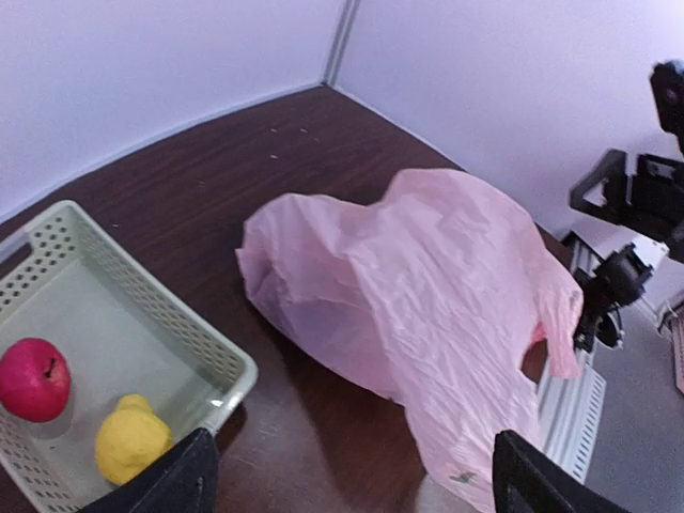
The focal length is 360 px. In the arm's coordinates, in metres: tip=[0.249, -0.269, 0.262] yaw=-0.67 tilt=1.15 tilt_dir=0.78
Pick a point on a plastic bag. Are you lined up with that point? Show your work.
Plastic bag: pixel (419, 293)
Where the gripper would land, going straight down: (283, 498)
Gap right in the picture ≈ 0.058 m
Gap up in the picture ≈ 0.111 m
Picture right, in the arm's axes = (cos(yaw), sin(yaw)) = (cos(-0.67), sin(-0.67)) = (0.784, -0.621)
Picture up, in the arm's axes = (-sin(yaw), cos(yaw)) = (0.621, 0.784)
Move = gap right × picture right + gap up × picture up = 0.058 × (0.784, -0.621) + 0.111 × (0.621, 0.784) = (0.114, 0.051) m
Target = tip + move = (0.249, -0.269) + (0.114, 0.051) = (0.363, -0.218) m
Length of the move = √(0.114² + 0.051²) = 0.125 m
Lined up (within 0.02 m)? 0.125 ≥ 0.02, so no
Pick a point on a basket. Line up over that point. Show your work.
Basket: pixel (126, 336)
Where the gripper would land, going straight down: (283, 498)
Gap right in the picture ≈ -0.183 m
Gap up in the picture ≈ 0.134 m
Picture right, in the arm's axes = (cos(yaw), sin(yaw)) = (cos(-0.67), sin(-0.67)) = (0.784, -0.621)
Picture up, in the arm's axes = (-sin(yaw), cos(yaw)) = (0.621, 0.784)
Move = gap right × picture right + gap up × picture up = -0.183 × (0.784, -0.621) + 0.134 × (0.621, 0.784) = (-0.060, 0.219) m
Target = tip + move = (0.249, -0.269) + (-0.060, 0.219) = (0.189, -0.050) m
Length of the move = √((-0.060)² + 0.219²) = 0.227 m
Lined up to begin with (within 0.02 m)? 0.227 ≥ 0.02, so no
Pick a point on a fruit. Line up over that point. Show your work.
Fruit: pixel (134, 437)
Where the gripper would land, going straight down: (283, 498)
Gap right in the picture ≈ -0.125 m
Gap up in the picture ≈ 0.022 m
Picture right, in the arm's axes = (cos(yaw), sin(yaw)) = (cos(-0.67), sin(-0.67)) = (0.784, -0.621)
Picture up, in the arm's axes = (-sin(yaw), cos(yaw)) = (0.621, 0.784)
Move = gap right × picture right + gap up × picture up = -0.125 × (0.784, -0.621) + 0.022 × (0.621, 0.784) = (-0.084, 0.095) m
Target = tip + move = (0.249, -0.269) + (-0.084, 0.095) = (0.165, -0.174) m
Length of the move = √((-0.084)² + 0.095²) = 0.127 m
Lined up to begin with (within 0.02 m)? 0.127 ≥ 0.02, so no
